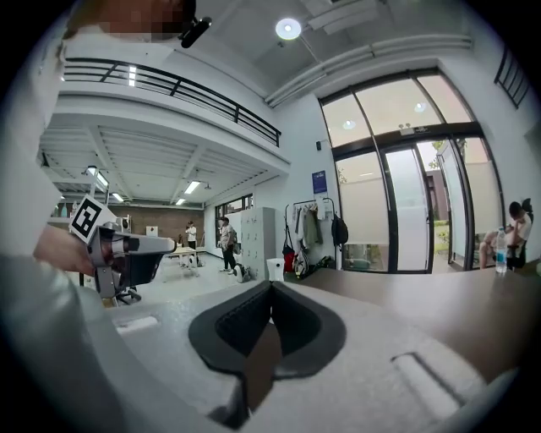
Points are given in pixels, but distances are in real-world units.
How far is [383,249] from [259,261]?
2575 millimetres

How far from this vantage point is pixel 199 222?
220.27 inches

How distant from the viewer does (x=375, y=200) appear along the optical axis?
197.7 centimetres

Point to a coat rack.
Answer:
(318, 233)

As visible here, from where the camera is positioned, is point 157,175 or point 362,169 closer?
point 362,169

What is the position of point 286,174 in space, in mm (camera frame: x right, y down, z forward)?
(338, -1024, 2926)

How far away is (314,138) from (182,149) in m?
2.721

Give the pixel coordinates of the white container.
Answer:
(276,269)

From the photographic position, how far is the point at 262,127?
103.04 inches

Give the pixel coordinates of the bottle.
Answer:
(502, 249)

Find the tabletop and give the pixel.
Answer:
[423,291]

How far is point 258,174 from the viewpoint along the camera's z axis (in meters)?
3.490

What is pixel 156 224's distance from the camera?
424.9 cm

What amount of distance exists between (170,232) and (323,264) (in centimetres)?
585.0

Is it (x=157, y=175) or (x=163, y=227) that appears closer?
(x=157, y=175)

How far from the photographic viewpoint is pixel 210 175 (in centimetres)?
322.8

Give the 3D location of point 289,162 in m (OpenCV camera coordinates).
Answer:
(0.397, -1.302, 2.870)

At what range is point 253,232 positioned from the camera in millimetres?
3066

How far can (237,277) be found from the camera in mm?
3281

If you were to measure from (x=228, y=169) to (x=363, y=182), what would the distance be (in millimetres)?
3071
